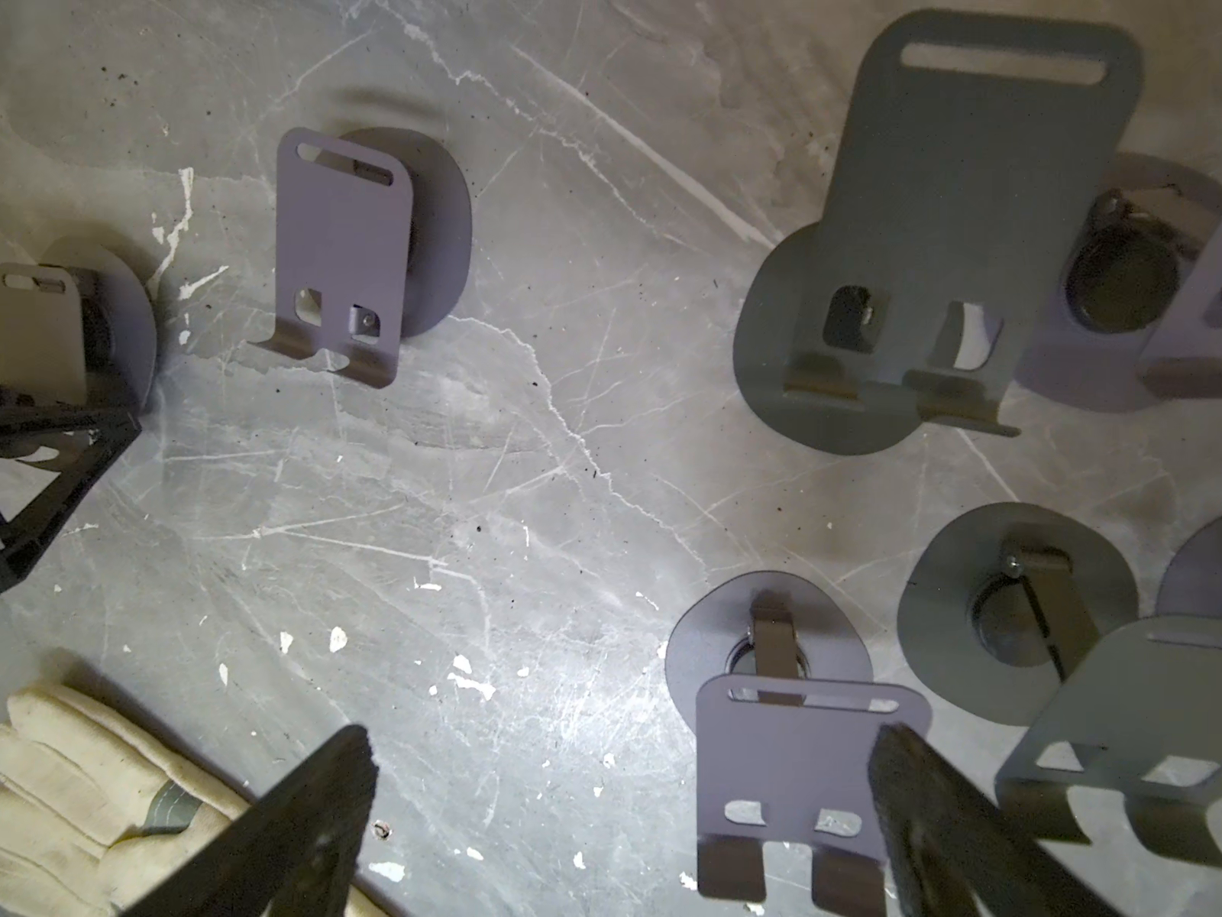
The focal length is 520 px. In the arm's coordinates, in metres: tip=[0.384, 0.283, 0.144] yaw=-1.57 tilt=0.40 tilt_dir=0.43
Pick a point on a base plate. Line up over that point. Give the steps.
Base plate: at (1002, 692)
Where the gripper would land: (669, 553)
Error right in the image ≈ 0.137 m
Error up in the image ≈ -0.047 m
Image right, in the arm's axes = (cos(yaw), sin(yaw)) = (cos(-1.57), sin(-1.57)) = (0.001, -1.000)
Image up, in the arm's axes = (-sin(yaw), cos(yaw)) = (1.000, 0.001)
Move = error right · image right + error up · image up = 0.137 · (0.001, -1.000) + (-0.047) · (1.000, 0.001) = (-0.047, -0.137) m
New position = tip + move = (0.384, 0.283) + (-0.047, -0.137) = (0.337, 0.146) m
Distance to move = √((-0.047)² + (-0.137)²) = 0.145 m
Lined up before the move (within 0.02 m)? 0.145 ≥ 0.02, so no
